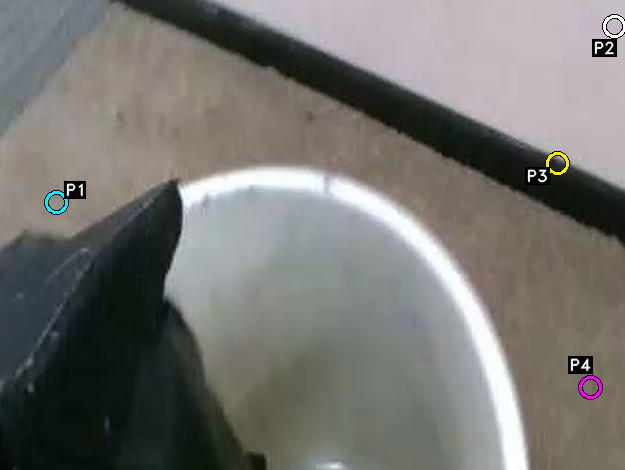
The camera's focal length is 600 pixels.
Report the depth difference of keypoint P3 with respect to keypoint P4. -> Approx. 10.9 centimetres
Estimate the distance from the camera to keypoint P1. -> Approx. 72.0 centimetres
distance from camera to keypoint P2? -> Approx. 50.4 centimetres
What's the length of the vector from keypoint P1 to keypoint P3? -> Approx. 56.8 centimetres
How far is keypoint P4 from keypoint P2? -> Approx. 24.5 centimetres
